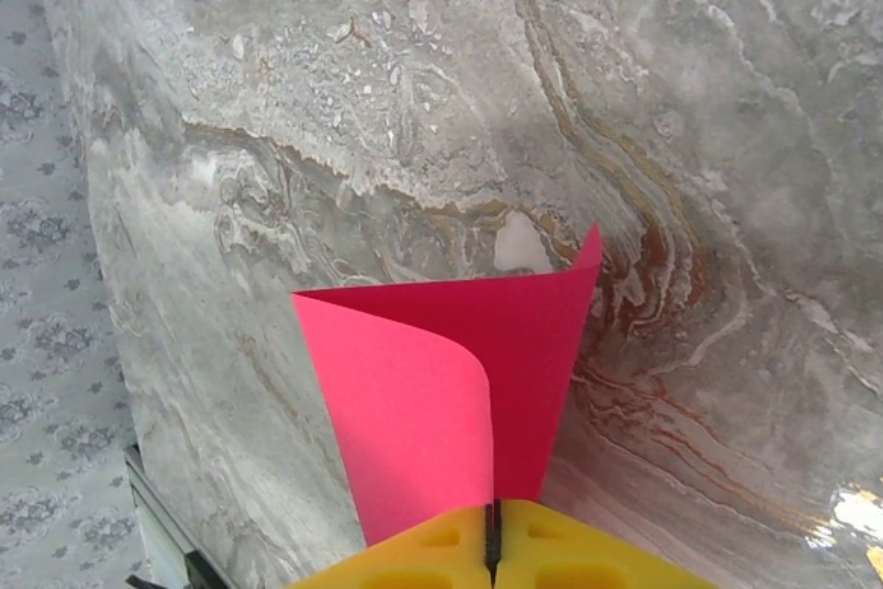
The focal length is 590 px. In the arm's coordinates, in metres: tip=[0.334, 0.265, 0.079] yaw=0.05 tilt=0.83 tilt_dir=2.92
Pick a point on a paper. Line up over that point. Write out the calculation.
Paper: pixel (443, 377)
Spot straight below the gripper: (695, 412)
Gap right in the picture ≈ -0.021 m
Gap up in the picture ≈ 0.019 m
Picture right, in the arm's axes = (cos(yaw), sin(yaw)) = (cos(0.05), sin(0.05)) = (0.999, 0.050)
Picture up, in the arm's axes = (-sin(yaw), cos(yaw)) = (-0.050, 0.999)
Move = gap right × picture right + gap up × picture up = -0.021 × (0.999, 0.050) + 0.019 × (-0.050, 0.999) = (-0.022, 0.018) m
Target = tip + move = (0.334, 0.265) + (-0.022, 0.018) = (0.312, 0.283) m
Length of the move = √((-0.022)² + 0.018²) = 0.028 m
Lined up before moving (within 0.02 m)? 0.028 ≥ 0.02, so no
